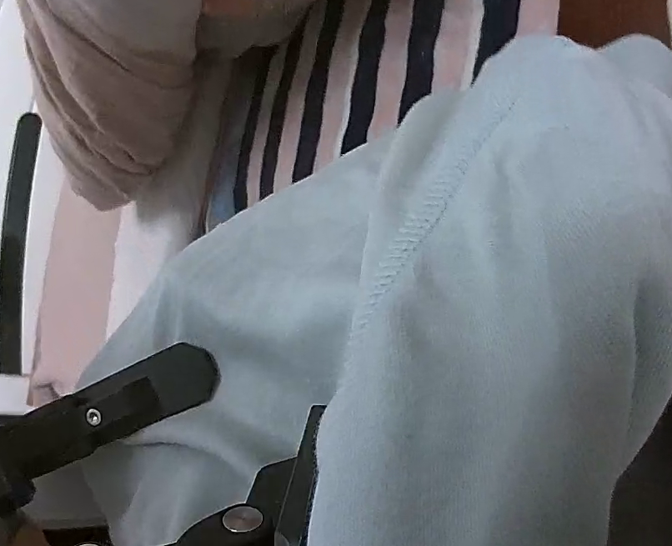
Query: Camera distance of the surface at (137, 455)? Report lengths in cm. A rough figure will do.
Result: 15 centimeters
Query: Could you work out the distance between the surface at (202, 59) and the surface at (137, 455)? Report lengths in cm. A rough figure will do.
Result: 55 centimeters
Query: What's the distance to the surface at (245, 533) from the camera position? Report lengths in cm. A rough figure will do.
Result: 8 centimeters
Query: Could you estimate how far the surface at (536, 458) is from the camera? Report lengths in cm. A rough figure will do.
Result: 7 centimeters
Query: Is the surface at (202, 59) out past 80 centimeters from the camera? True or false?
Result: false
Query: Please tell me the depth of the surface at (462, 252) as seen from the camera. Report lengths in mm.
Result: 82 millimeters
